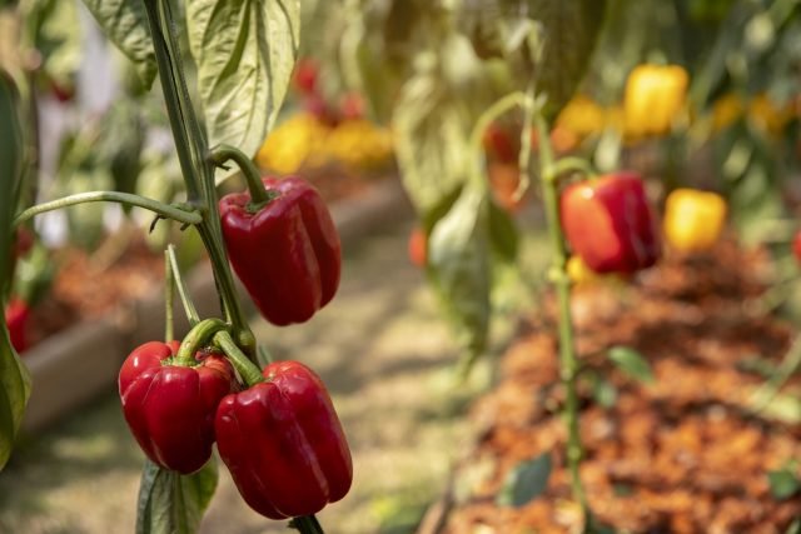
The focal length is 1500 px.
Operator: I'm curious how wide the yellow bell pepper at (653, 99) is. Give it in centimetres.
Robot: It measures about 7.9 centimetres.
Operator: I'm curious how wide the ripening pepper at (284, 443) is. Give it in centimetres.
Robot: It measures about 7.4 centimetres.
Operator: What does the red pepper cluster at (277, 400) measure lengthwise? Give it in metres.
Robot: Roughly 0.193 metres at its longest.
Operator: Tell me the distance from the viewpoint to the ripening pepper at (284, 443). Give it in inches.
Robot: About 35.6 inches.
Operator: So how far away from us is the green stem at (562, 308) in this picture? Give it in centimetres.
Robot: Its depth is about 123.8 centimetres.
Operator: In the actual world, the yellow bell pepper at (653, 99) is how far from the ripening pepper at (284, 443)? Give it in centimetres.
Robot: They're about 112.8 centimetres apart.
